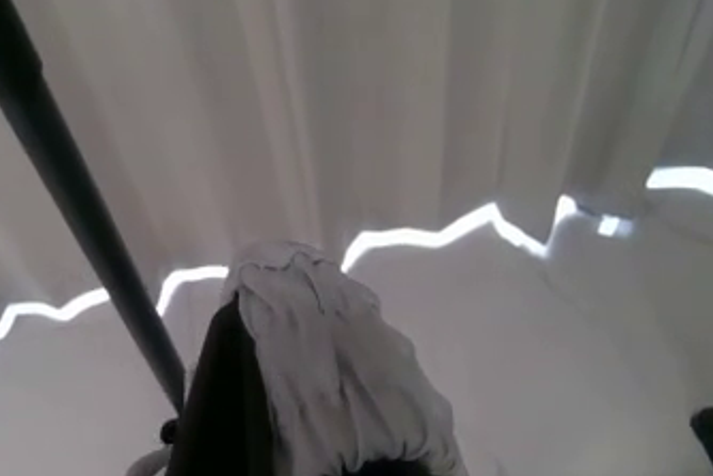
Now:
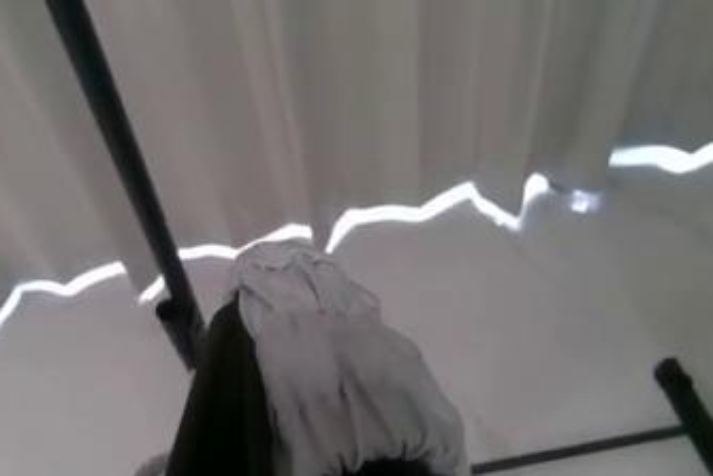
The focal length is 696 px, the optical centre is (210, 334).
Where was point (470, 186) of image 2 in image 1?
[493, 208]
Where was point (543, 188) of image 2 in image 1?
[571, 211]
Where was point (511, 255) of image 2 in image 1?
[535, 284]
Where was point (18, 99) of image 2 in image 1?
[4, 123]
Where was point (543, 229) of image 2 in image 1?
[571, 256]
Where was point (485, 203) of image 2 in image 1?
[508, 227]
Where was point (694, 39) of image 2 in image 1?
out of view
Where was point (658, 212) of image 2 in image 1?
[696, 240]
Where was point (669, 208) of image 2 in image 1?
[708, 236]
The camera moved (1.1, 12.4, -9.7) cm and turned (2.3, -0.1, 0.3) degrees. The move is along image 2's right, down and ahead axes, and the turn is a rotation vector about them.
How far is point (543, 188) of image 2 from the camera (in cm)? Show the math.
Match in image 1: (571, 211)
Lens distortion: small
Without the rotation = (571, 211) rotated by (-2.3, 0.1, -0.3) degrees = (570, 238)
Parallax in y = 238 − 188 = 50 px
Pixels from centre = 238 − 334 = -96 px
Depth = (focal length × move down − pixels from centre × move ahead) / parallax = (696 × 12.4 − (-96) × (-9.7)) / 50 = (8630.4 − 931.2) / 50 = 7699.2 / 50 = 154.0 cm
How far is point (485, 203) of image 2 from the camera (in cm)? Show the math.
Match in image 1: (508, 227)
Lens distortion: small
Without the rotation = (508, 227) rotated by (-2.3, 0.1, -0.3) degrees = (507, 254)
Parallax in y = 254 − 203 = 51 px
Pixels from centre = 254 − 334 = -80 px
Depth = (focal length × move down − pixels from centre × move ahead) / parallax = (696 × 12.4 − (-80) × (-9.7)) / 51 = (8630.4 − 776) / 51 = 7854.4 / 51 = 154.0 cm
